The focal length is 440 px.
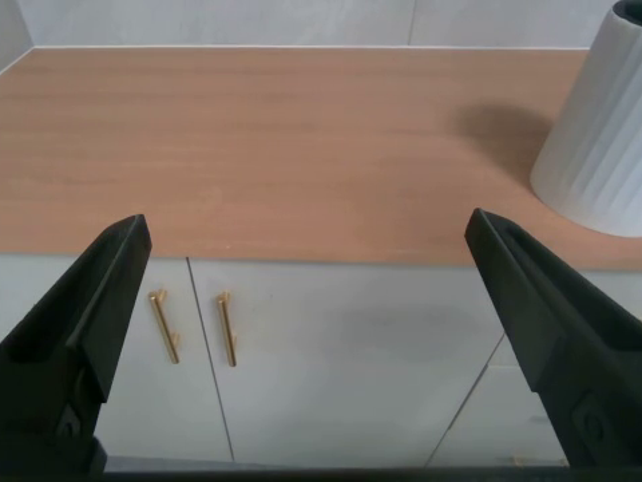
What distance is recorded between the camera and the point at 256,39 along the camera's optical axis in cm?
87.9

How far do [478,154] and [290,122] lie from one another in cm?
26.7

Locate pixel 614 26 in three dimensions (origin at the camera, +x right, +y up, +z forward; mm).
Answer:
(262, 193, 421)

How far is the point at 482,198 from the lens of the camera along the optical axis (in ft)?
1.75

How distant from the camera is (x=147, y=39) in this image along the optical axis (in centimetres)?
86.7

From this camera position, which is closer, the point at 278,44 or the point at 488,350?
the point at 488,350

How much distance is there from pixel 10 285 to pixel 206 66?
1.717ft

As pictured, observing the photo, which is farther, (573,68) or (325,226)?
(573,68)

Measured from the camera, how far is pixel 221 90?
73.3 cm

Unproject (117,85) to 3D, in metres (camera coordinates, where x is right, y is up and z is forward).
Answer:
(-0.358, 0.274, 0.738)

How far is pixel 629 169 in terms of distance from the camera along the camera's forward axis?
0.45 meters

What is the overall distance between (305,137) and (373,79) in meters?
0.25

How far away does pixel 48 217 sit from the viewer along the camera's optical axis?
1.526 ft

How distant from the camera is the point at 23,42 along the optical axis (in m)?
0.79

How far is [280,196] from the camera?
51.6 cm

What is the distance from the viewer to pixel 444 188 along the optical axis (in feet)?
1.80

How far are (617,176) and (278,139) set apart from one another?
15.40 inches

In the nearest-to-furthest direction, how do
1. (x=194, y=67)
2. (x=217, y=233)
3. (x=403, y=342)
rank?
1. (x=217, y=233)
2. (x=403, y=342)
3. (x=194, y=67)

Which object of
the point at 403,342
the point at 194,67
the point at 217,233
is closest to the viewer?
the point at 217,233

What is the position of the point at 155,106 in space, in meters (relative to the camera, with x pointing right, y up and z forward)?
(-0.265, 0.215, 0.680)

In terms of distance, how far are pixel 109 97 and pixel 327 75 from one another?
0.38 metres

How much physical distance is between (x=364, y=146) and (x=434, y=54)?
41.1cm

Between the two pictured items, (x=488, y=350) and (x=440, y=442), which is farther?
(x=440, y=442)
